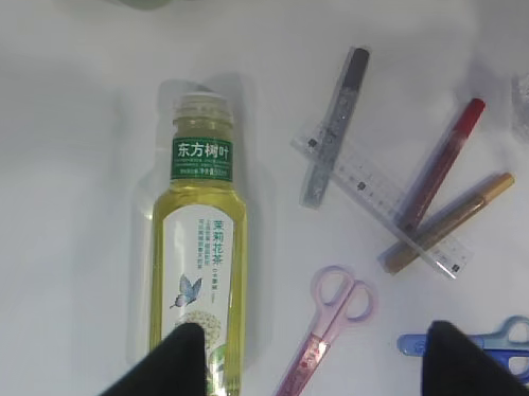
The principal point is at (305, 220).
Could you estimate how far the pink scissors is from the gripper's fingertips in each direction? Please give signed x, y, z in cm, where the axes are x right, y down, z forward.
(1.8, 4.0, 28.3)
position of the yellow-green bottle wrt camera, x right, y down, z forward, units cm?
(-6.5, -0.4, 32.6)
